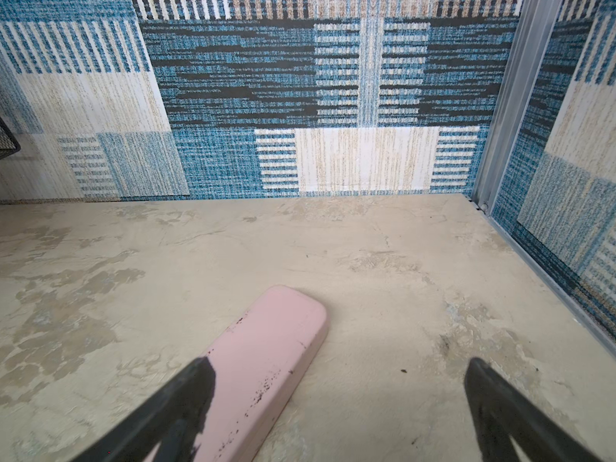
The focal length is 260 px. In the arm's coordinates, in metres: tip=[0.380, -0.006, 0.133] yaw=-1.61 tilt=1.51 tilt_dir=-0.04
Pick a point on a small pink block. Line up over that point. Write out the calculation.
Small pink block: at (261, 355)
Spot straight below the gripper: below the picture
Error right in the picture ≈ -0.062 m
Error up in the picture ≈ 0.071 m
Picture right, in the arm's axes = (cos(yaw), sin(yaw)) = (cos(-1.61), sin(-1.61)) = (-0.039, -0.999)
Picture up, in the arm's axes = (-sin(yaw), cos(yaw)) = (0.999, -0.039)
Move = error right × picture right + error up × picture up = -0.062 × (-0.039, -0.999) + 0.071 × (0.999, -0.039) = (0.073, 0.059) m
Target = tip + move = (0.380, -0.006) + (0.073, 0.059) = (0.453, 0.053) m
Length of the move = √(0.073² + 0.059²) = 0.094 m
Already lined up (within 0.02 m)? 0.094 ≥ 0.02, so no
